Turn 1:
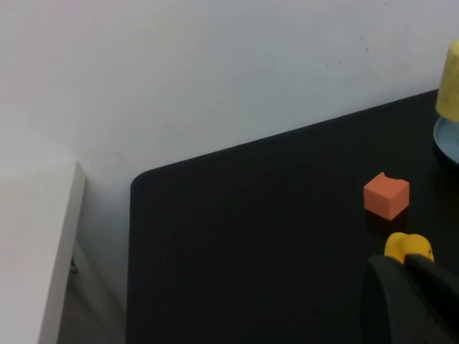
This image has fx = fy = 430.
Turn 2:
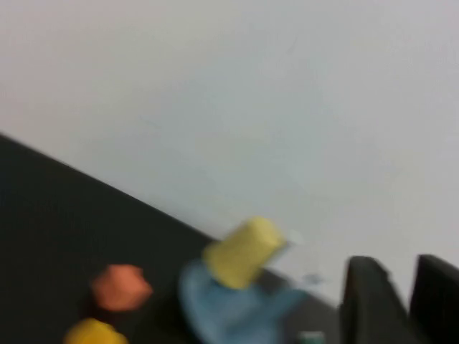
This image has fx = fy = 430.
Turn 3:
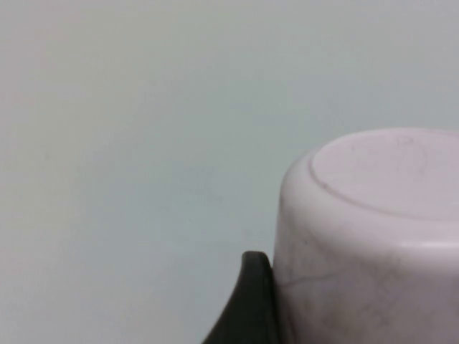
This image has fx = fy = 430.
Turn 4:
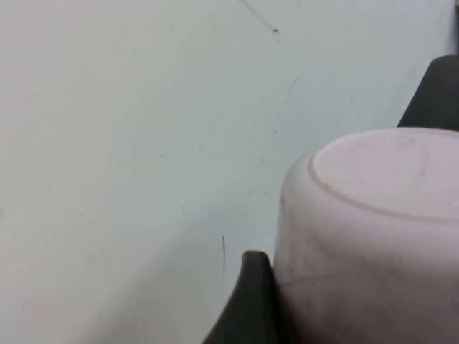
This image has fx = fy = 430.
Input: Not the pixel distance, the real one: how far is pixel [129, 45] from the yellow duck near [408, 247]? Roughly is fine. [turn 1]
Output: ~18 in
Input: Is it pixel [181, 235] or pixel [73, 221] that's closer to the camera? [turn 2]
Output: pixel [73, 221]
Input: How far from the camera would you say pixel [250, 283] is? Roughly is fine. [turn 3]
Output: ~4 in
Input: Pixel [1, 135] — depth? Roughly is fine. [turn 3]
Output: ~19 in
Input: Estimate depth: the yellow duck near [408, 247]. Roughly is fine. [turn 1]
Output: ~18 in
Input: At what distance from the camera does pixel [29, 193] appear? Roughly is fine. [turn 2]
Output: ~23 in
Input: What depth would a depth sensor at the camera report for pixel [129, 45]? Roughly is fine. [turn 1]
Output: ~25 in
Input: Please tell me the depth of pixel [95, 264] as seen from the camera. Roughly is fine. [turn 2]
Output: ~22 in
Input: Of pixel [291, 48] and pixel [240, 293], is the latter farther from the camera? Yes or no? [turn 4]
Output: no
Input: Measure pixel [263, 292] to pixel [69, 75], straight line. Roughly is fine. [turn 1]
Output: ~16 in
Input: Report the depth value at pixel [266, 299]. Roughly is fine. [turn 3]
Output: ~3 in
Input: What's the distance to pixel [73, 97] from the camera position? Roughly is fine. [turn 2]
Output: ~25 in
